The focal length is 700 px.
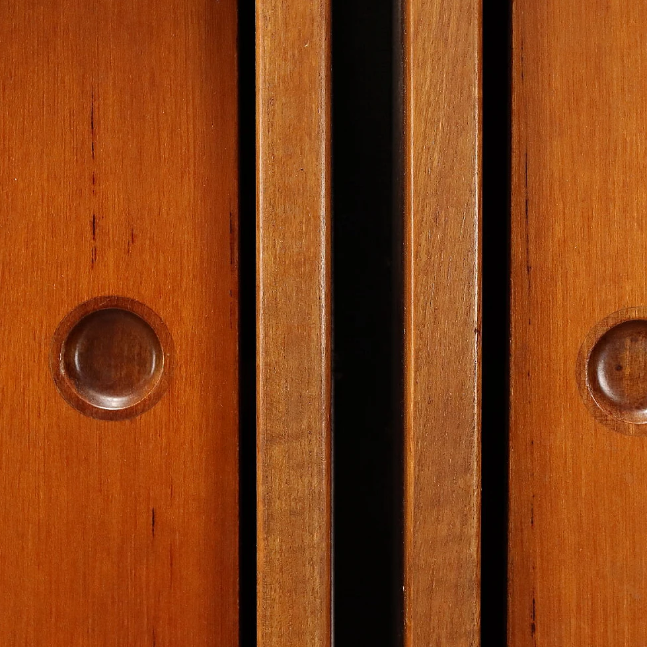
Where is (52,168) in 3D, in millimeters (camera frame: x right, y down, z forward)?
(-135, -78, 355)

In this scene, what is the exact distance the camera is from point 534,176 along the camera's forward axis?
34cm

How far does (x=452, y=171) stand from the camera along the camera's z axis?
1.00 feet

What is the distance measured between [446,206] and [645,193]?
4.4 inches

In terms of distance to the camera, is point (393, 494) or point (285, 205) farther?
point (393, 494)

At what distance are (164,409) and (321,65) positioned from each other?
7.2 inches

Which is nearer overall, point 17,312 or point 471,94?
point 471,94

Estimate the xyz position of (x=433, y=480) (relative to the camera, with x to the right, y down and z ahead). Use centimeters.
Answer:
(5, 7, 31)

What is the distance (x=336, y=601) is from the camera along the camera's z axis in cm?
38

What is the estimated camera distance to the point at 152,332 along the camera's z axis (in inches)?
14.2

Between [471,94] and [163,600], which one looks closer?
[471,94]

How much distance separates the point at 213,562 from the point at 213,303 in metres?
0.13

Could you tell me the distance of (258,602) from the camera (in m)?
0.32

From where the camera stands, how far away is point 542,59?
34 cm

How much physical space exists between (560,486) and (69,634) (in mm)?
257

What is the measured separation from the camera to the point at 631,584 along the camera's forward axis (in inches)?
13.6

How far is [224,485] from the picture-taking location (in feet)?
1.19

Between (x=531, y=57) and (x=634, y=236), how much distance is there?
102 millimetres

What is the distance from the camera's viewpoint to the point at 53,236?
1.17ft

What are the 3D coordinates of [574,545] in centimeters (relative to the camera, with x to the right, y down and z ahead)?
(12, 11, 35)

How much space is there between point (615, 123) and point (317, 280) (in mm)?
169
